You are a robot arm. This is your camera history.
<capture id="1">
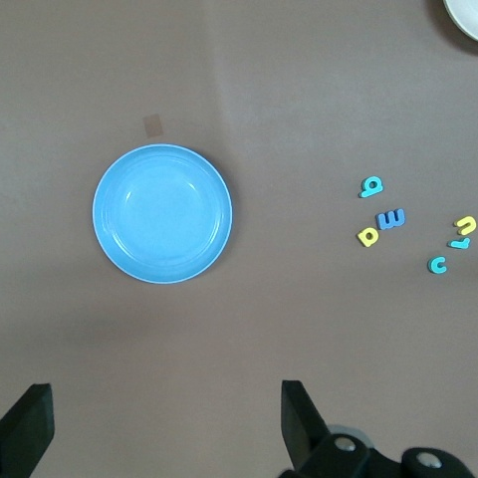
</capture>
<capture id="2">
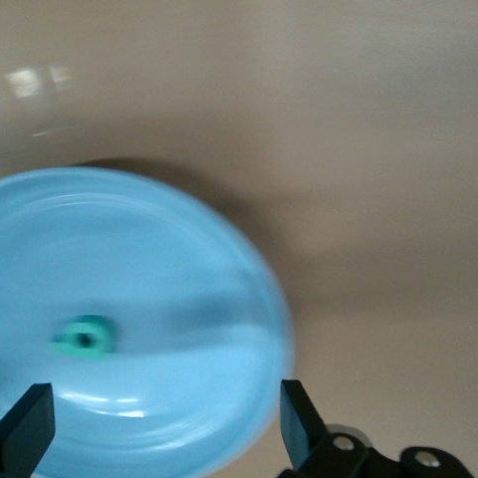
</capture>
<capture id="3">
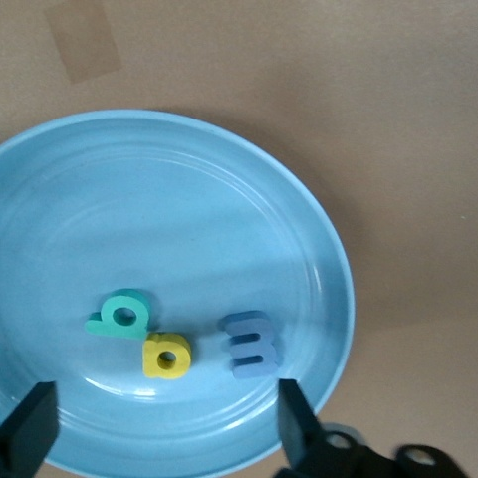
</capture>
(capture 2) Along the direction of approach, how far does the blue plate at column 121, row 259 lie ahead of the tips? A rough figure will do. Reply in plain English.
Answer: The remaining forward travel before the fingers are even with the blue plate at column 121, row 259 is 41 mm.
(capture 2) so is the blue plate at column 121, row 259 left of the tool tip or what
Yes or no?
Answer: yes
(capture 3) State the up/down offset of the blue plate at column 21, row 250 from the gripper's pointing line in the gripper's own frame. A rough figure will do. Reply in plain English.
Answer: From the hand camera's perspective, the blue plate at column 21, row 250 is offset from the gripper centerline by 57 mm up.
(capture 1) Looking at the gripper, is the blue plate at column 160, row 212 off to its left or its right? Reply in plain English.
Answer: With respect to the fingers, the blue plate at column 160, row 212 is located on the left.
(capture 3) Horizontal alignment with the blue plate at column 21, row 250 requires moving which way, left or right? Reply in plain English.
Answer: To center on the blue plate at column 21, row 250, the arm must translate left.
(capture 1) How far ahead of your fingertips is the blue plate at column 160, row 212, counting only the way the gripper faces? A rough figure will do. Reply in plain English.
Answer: The approach depth from the fingertips to the blue plate at column 160, row 212 is about 409 mm.
